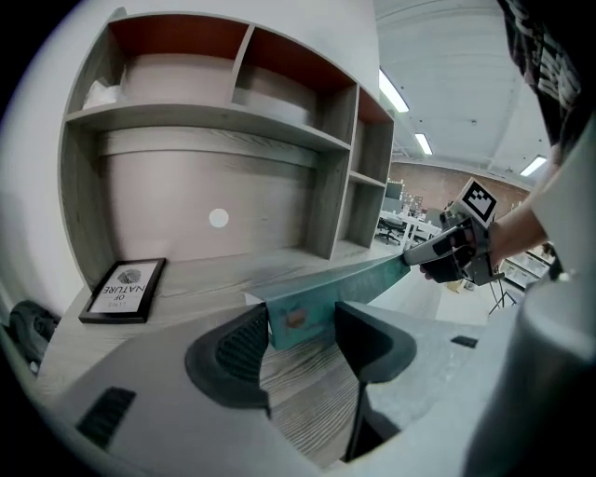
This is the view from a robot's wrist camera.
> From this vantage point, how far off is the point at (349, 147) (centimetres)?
The z-distance from the camera to the point at (349, 147) is 32.3 centimetres.
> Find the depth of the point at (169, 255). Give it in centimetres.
In this image, the depth of the point at (169, 255) is roughly 28.5 centimetres.
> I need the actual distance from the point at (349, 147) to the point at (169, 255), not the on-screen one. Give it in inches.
The distance of the point at (349, 147) from the point at (169, 255) is about 21.6 inches.
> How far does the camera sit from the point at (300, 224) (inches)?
In camera coordinates, the point at (300, 224) has a depth of 19.1 inches.
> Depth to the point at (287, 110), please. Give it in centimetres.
The point at (287, 110) appears at a camera distance of 31.7 centimetres.
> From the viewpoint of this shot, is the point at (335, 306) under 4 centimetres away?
no
